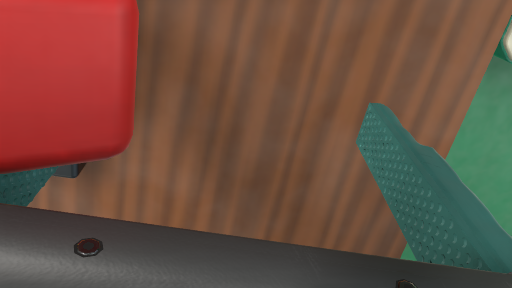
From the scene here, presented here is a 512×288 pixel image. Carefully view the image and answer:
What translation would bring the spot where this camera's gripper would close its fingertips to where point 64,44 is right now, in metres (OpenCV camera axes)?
(-0.023, 0.006, -0.143)

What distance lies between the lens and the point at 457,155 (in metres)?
1.298

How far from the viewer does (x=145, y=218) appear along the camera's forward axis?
0.331 m

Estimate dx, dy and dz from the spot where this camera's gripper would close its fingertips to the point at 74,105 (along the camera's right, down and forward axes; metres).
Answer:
(-0.024, 0.015, -0.137)

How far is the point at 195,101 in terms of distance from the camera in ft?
0.936

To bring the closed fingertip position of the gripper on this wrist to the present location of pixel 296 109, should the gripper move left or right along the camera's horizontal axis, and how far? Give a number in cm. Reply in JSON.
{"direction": "right", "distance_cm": 3.6}

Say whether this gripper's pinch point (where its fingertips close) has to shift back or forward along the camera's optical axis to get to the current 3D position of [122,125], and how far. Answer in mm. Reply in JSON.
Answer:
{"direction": "back", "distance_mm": 130}

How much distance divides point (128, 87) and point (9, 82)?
0.019 meters

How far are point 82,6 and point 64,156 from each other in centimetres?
2.7

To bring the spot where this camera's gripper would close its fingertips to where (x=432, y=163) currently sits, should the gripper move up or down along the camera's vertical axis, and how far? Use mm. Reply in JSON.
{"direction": "down", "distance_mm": 29}

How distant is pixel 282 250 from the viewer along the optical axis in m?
0.079

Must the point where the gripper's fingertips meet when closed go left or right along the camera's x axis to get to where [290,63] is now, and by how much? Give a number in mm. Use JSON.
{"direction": "right", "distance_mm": 31}

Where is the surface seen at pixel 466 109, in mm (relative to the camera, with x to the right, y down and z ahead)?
(152, -25, 293)

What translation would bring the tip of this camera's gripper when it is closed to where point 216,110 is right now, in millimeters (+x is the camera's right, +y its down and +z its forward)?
(-21, -2, 82)

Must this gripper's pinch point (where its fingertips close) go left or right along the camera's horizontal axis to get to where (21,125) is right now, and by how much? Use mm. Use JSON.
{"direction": "left", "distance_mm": 31}

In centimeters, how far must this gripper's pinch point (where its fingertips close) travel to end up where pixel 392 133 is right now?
7.6

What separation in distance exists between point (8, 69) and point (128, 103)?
0.020 meters

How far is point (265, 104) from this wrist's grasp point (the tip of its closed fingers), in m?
0.082

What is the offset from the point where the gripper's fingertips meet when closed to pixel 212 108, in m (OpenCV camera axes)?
(-0.024, -0.003, 0.081)

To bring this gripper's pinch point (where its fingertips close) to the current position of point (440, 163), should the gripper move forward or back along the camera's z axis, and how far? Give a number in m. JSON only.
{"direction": "back", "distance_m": 0.051}
